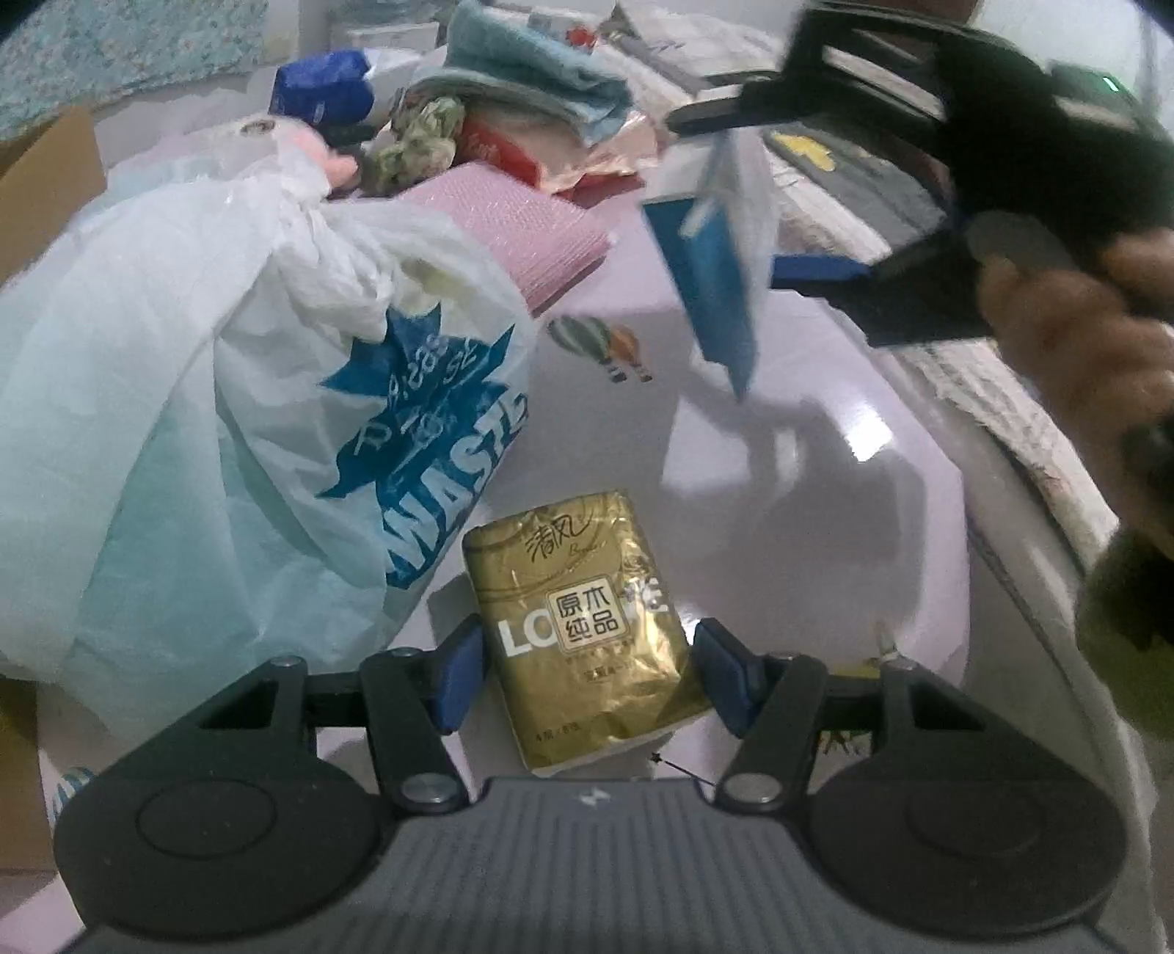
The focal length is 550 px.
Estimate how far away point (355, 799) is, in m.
0.055
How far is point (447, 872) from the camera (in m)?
0.046
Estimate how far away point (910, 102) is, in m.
0.128
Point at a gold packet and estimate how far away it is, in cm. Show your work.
Position in the image: (588, 643)
Opposite edges: (541, 507), (621, 749)
Apparent size = √((621 - 541)² + (749 - 507)²) = 255 px
Real size ≈ 6.7 cm
Depth = focal length × real size / apparent size = 550 × 6.7 / 255 = 14.5 cm
